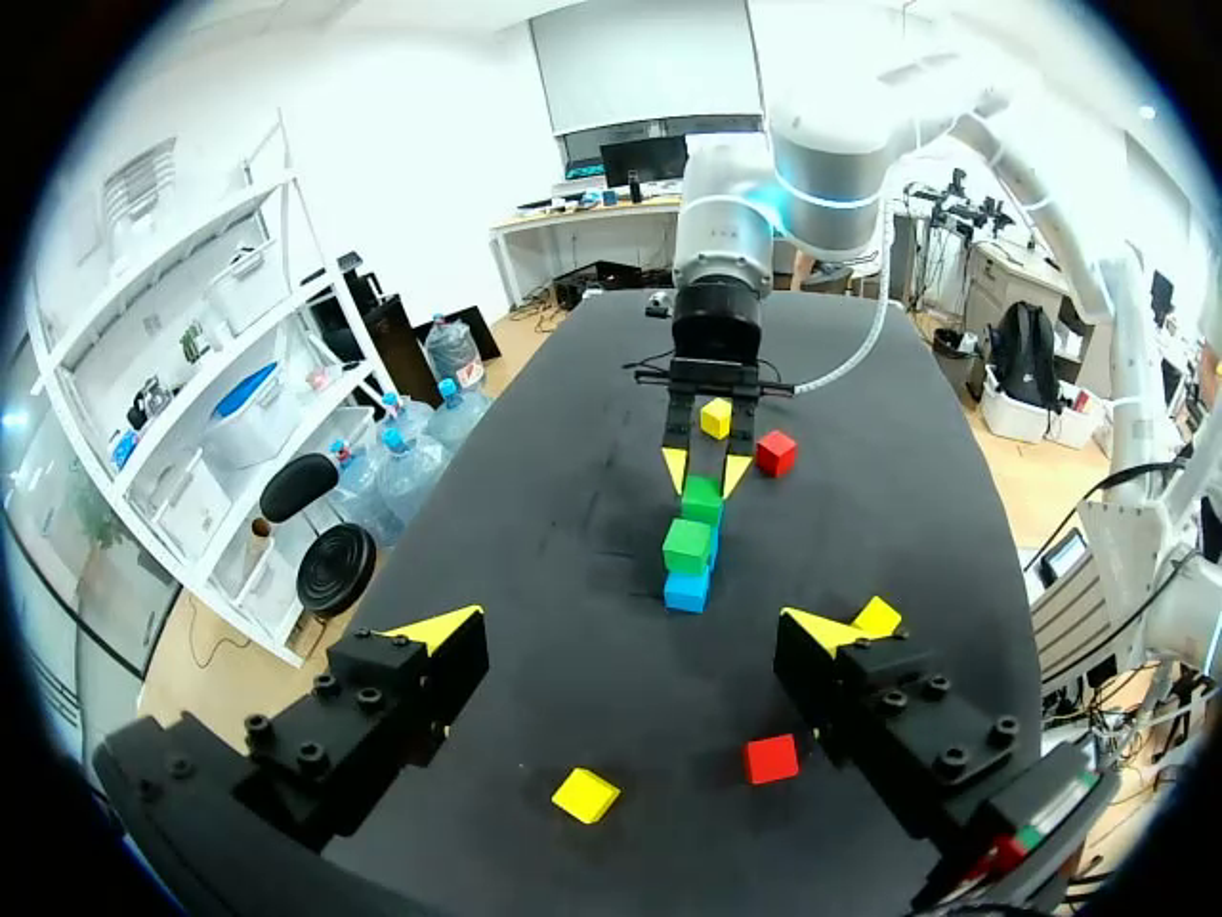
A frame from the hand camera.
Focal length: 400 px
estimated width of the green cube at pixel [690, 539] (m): 0.034
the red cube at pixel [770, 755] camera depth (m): 0.194
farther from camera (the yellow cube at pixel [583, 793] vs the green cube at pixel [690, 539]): green cube
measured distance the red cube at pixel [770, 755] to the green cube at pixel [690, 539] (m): 0.167
